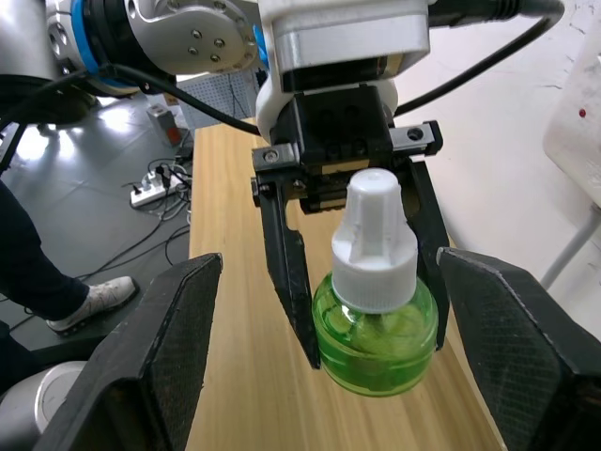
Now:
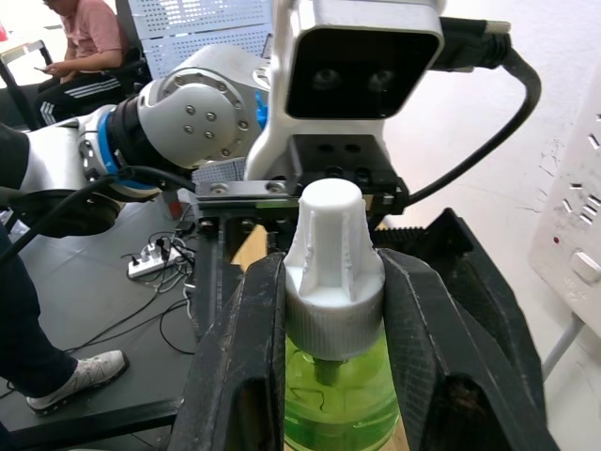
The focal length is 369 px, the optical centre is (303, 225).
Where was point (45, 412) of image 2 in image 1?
[65, 333]
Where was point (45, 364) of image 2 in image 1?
[56, 290]
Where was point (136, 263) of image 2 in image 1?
[138, 192]
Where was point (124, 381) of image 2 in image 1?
[135, 304]
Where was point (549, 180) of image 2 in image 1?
[579, 41]
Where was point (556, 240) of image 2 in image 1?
[582, 113]
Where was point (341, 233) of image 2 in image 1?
moved
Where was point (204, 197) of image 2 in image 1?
moved
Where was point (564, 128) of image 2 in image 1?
out of view
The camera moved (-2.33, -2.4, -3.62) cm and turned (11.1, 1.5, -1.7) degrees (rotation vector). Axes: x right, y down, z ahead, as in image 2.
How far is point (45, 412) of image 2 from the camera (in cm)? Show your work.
Match in image 1: (65, 333)
Lens distortion: small
Corrected for the turn = (65, 333) rotated by (-11.1, -1.5, 1.7) degrees = (27, 411)
Disparity in x = 27 - 45 = -18 px
Pixels from centre = 27 - 303 = -276 px
Depth = (focal length · move right - pixels from centre · move ahead) / disparity = (369 · (-2.33) - (-276) · (-3.62)) / (-18) = (-859.77 - 999.12) / (-18) = -1858.89 / (-18) = 103.3 cm
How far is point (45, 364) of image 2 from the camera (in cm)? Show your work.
Match in image 1: (56, 290)
Lens distortion: small
Corrected for the turn = (56, 290) rotated by (-11.1, -1.5, 1.7) degrees = (25, 361)
Disparity in x = 25 - 45 = -20 px
Pixels from centre = 25 - 303 = -278 px
Depth = (focal length · move right - pixels from centre · move ahead) / disparity = (369 · (-2.33) - (-278) · (-3.62)) / (-20) = (-859.77 - 1006.36) / (-20) = -1866.13 / (-20) = 93.3 cm
